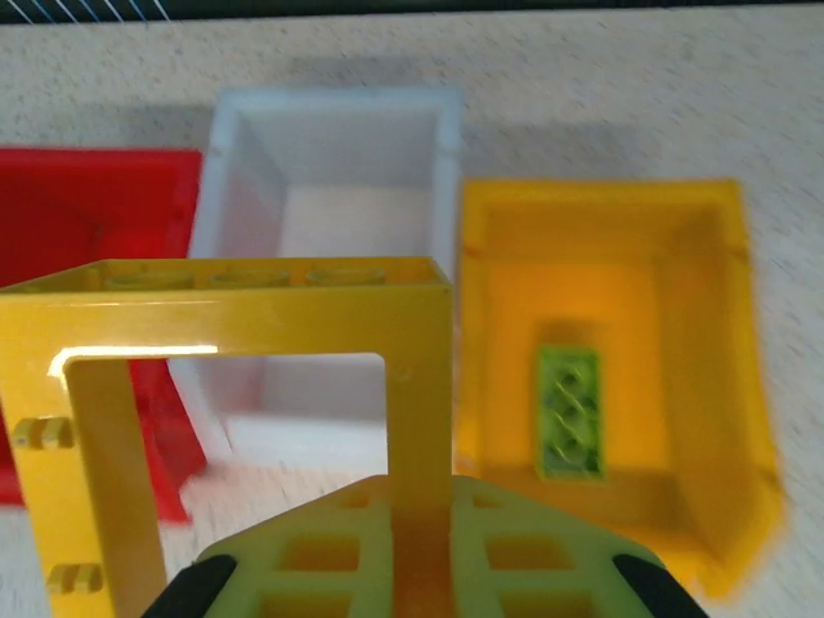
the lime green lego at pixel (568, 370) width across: 30 mm
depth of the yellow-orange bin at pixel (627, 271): 283 mm
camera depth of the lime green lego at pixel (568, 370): 254 mm
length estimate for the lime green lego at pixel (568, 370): 62 mm
